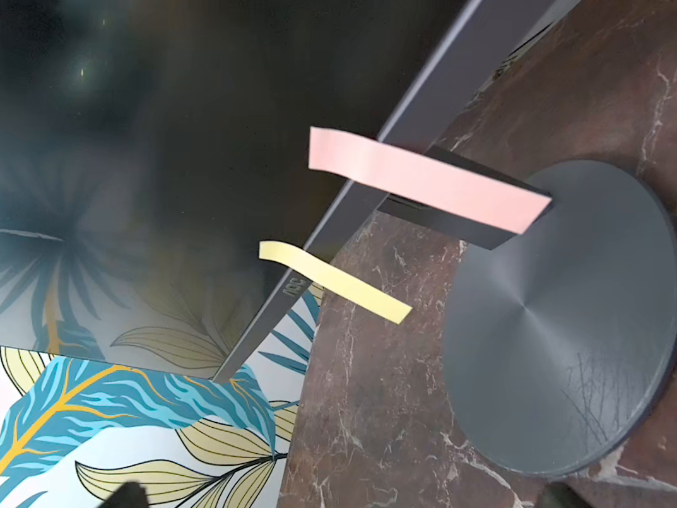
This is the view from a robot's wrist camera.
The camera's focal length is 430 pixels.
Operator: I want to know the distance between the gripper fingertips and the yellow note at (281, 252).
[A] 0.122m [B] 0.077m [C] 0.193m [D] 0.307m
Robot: [A]
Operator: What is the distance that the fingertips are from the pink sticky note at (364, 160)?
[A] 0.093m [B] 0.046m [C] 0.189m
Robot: [A]
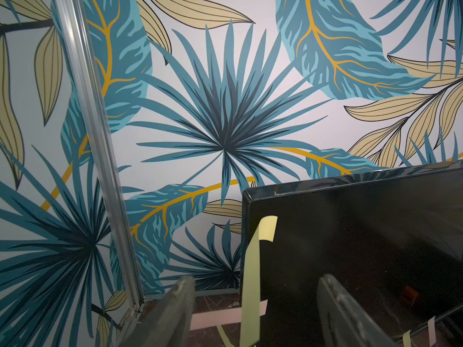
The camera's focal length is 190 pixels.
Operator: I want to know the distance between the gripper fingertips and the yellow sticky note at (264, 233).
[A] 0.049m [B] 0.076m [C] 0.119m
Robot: [A]
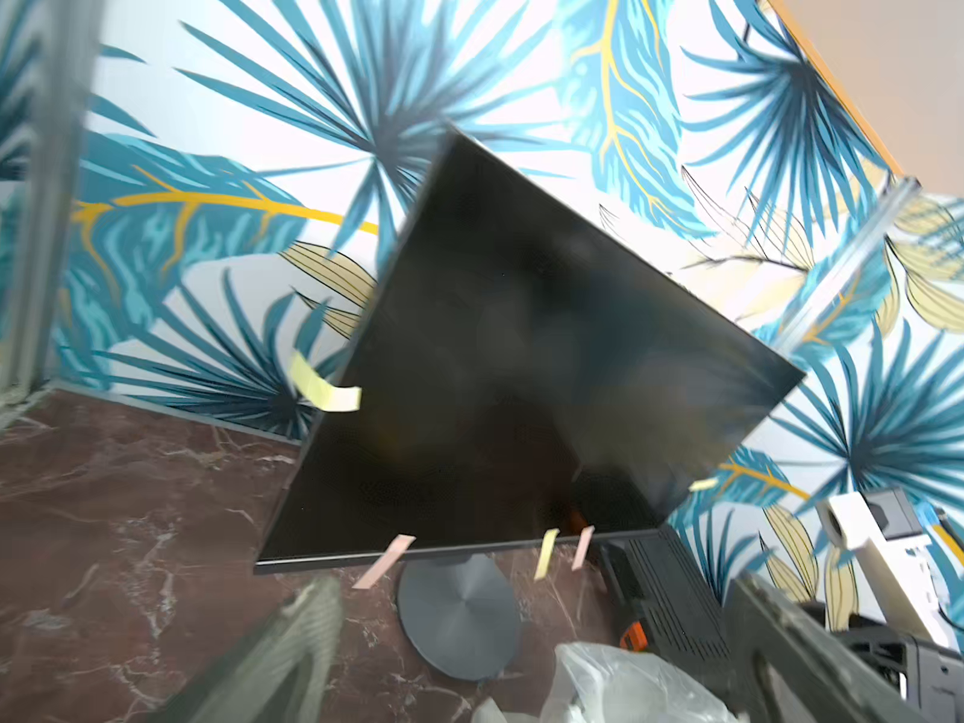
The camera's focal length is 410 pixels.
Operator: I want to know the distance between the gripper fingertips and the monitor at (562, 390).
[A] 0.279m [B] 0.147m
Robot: [A]
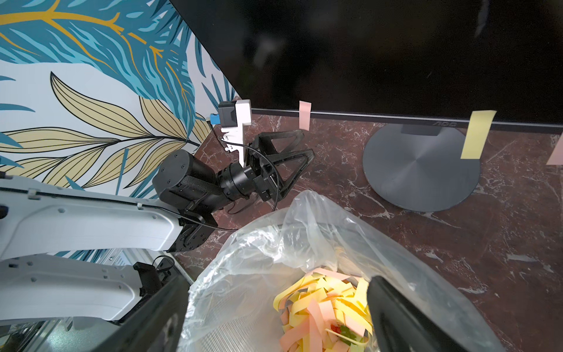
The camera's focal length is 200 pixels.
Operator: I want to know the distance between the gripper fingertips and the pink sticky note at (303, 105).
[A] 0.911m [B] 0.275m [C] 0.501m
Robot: [B]
